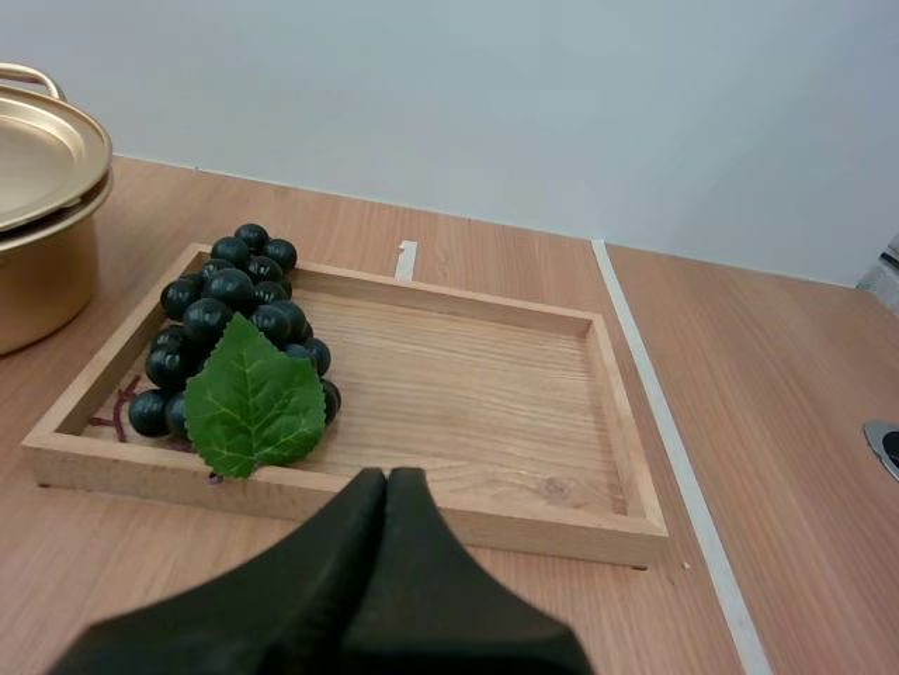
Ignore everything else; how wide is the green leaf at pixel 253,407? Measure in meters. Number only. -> 0.054
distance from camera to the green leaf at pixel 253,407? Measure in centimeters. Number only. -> 21.3
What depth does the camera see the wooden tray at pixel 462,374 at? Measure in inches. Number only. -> 12.1
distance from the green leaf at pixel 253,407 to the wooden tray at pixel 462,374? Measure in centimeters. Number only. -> 12.7
